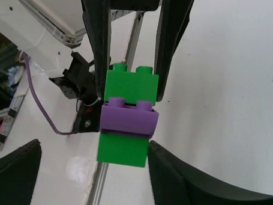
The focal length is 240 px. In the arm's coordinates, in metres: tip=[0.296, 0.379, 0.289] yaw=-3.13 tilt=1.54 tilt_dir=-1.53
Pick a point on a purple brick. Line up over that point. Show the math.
Purple brick: at (128, 118)
Where the gripper would land: (95, 145)
Gap right in the picture ≈ 0.030 m
Gap up in the picture ≈ 0.003 m
Picture right, in the arm's axes = (cos(yaw), sin(yaw)) = (cos(-3.13), sin(-3.13)) = (-1.000, -0.012)
Picture up, in the arm's axes = (-sin(yaw), cos(yaw)) = (0.012, -1.000)
Move = gap right × picture right + gap up × picture up = 0.030 × (-1.000, -0.012) + 0.003 × (0.012, -1.000) = (-0.030, -0.003) m
Target = tip + move = (0.296, 0.379) + (-0.030, -0.003) = (0.266, 0.376) m
Distance to move = √((-0.030)² + (-0.003)²) = 0.030 m
Lined up before moving (within 0.02 m)? 0.030 ≥ 0.02, so no
